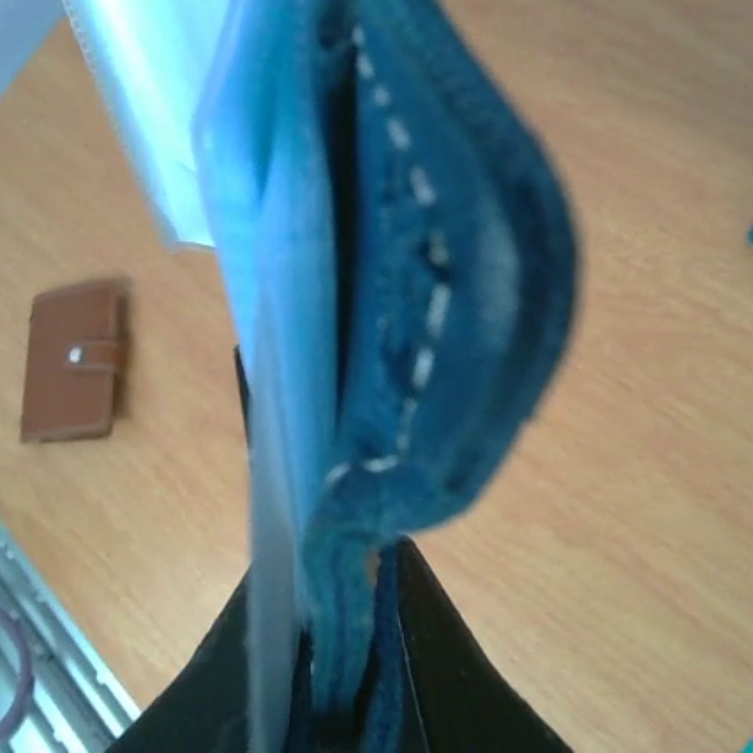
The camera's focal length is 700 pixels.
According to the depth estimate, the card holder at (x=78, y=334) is 47cm from the camera.
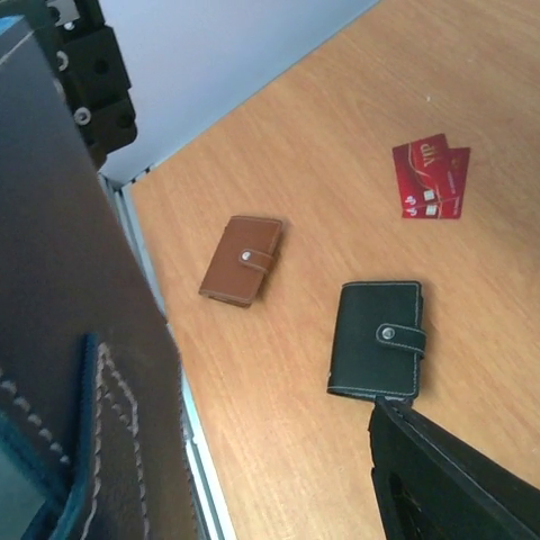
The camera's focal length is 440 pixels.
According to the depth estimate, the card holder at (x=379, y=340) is 38cm from the camera.
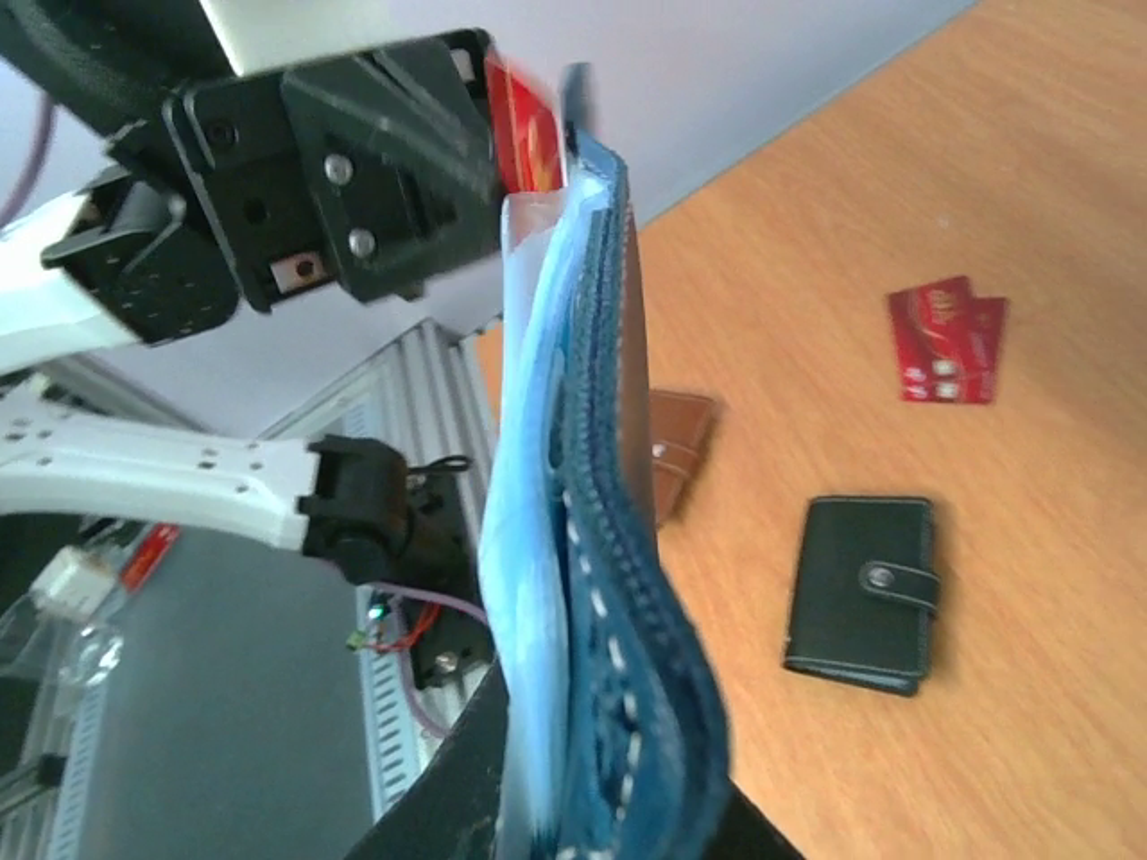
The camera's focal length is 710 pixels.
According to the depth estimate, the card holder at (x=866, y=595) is 39cm from the camera.
